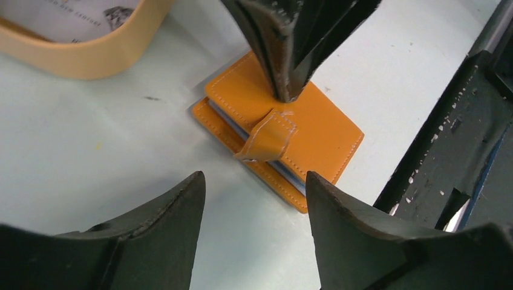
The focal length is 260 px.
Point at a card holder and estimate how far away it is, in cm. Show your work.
Location: (242, 109)
Edges: (219, 75), (340, 176)
Apparent span = sqrt((340 - 219)^2 + (176 - 75)^2) = 158 px
Physical span ≈ 10.5 cm
Depth = focal length * physical span / apparent span = 260 * 10.5 / 158 = 17.3 cm
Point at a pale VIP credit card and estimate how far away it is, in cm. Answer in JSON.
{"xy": [70, 21], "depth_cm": 15.2}
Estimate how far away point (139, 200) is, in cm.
15.4
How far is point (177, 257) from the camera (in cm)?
9.6
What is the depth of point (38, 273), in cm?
4.0
